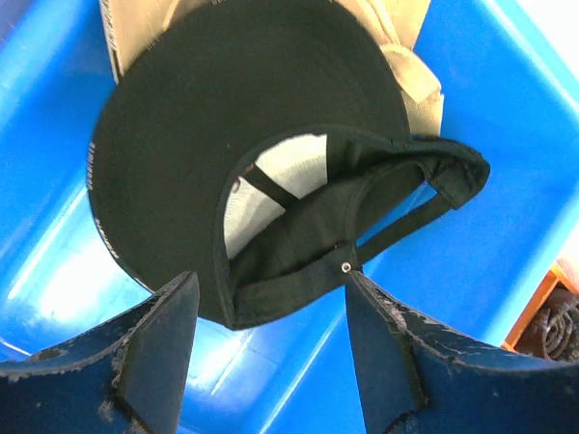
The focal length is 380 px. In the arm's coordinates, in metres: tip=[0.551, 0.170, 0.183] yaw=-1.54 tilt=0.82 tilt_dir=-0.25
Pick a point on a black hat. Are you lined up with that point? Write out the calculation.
Black hat: at (245, 76)
Where the gripper would land, going straight down: (230, 248)
Offset right in the image: about 0.001 m
Offset up in the image: about 0.089 m
Image right, in the arm's axes = (cos(yaw), sin(yaw)) = (cos(-1.54), sin(-1.54)) = (0.031, -1.000)
Image up, in the arm's axes = (-sin(yaw), cos(yaw)) = (1.000, 0.031)
Move = offset right * image right + offset up * image up = 0.001 * (0.031, -1.000) + 0.089 * (1.000, 0.031) = (0.089, 0.002) m
Target = tip + move = (0.551, 0.170) + (0.089, 0.002) = (0.640, 0.172) m
Length of the move = sqrt(0.089^2 + 0.002^2) = 0.089 m
Lined up (within 0.02 m)? 0.089 >= 0.02, so no
